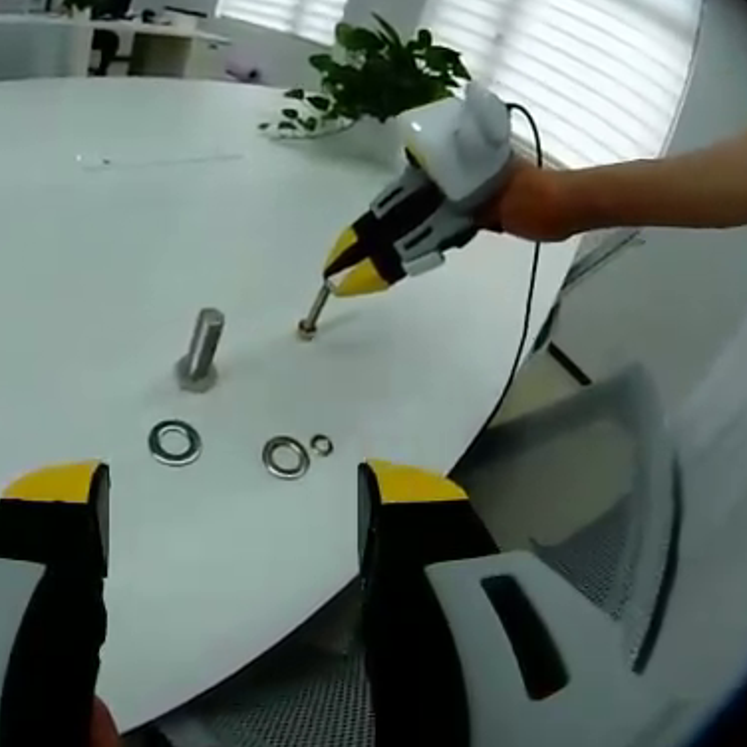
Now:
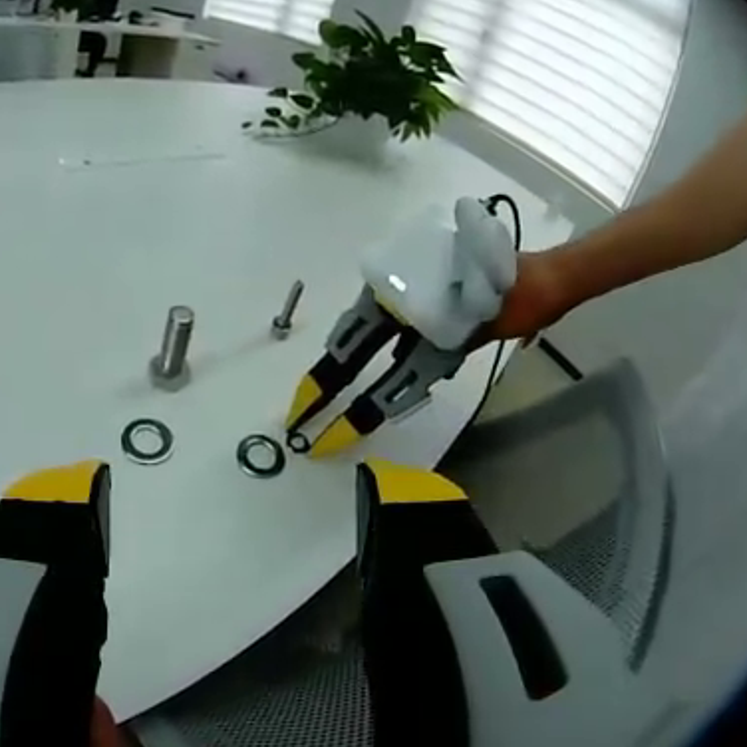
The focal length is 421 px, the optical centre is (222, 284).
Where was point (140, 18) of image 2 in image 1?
[153, 17]
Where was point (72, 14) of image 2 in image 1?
[85, 12]
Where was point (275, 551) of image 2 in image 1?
[300, 551]
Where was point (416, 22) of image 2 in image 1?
[430, 25]
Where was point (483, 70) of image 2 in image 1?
[496, 74]
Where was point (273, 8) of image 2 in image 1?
[285, 9]
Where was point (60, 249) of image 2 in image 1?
[83, 249]
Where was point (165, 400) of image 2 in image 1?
[192, 401]
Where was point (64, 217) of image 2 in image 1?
[86, 217]
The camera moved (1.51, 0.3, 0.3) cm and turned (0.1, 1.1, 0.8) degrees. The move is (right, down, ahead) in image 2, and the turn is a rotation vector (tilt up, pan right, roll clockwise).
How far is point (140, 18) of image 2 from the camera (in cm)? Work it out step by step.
In image 1: (153, 17)
Lens distortion: too large to triangulate
Depth by eye ≈ 286.8 cm
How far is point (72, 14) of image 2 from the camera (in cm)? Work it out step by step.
In image 1: (85, 12)
Lens distortion: too large to triangulate
Depth by eye ≈ 241.4 cm
